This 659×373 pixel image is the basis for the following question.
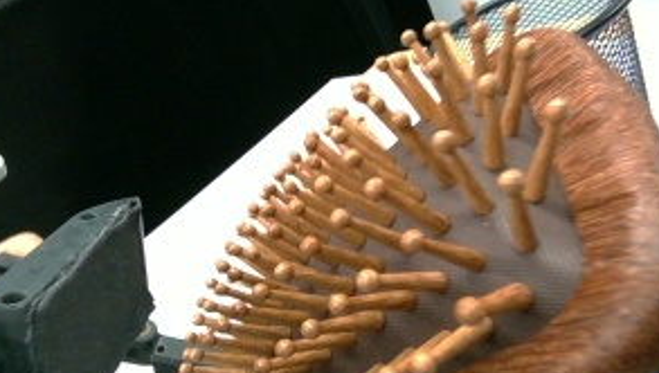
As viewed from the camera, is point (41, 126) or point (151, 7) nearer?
point (41, 126)

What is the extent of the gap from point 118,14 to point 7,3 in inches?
10.19

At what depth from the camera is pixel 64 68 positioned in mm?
1180

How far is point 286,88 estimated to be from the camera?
158.3 cm

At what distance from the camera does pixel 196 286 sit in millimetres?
379

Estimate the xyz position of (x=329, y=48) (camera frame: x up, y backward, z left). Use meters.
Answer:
(0.457, -1.621, 0.002)

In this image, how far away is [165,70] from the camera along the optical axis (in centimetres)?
134.2

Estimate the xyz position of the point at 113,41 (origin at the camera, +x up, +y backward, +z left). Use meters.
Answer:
(0.380, -1.247, 0.566)

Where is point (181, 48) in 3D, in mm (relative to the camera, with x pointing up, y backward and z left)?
(392, -1364, 422)

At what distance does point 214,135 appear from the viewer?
146.2 centimetres

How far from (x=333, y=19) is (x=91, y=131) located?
835 mm

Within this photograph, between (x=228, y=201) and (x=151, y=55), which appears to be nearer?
(x=228, y=201)

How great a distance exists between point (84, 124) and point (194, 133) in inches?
11.98

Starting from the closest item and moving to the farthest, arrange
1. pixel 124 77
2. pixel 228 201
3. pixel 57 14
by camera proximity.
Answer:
1. pixel 228 201
2. pixel 57 14
3. pixel 124 77

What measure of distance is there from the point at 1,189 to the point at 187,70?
574mm

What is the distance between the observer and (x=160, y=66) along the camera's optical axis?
133.5cm

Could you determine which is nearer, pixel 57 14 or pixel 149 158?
pixel 57 14

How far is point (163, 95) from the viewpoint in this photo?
1348 mm

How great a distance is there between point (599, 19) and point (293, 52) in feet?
4.740

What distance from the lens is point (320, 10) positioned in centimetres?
157.4

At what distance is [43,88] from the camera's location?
3.799 ft

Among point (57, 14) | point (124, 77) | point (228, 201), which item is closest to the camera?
point (228, 201)

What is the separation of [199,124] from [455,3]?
37.16 inches
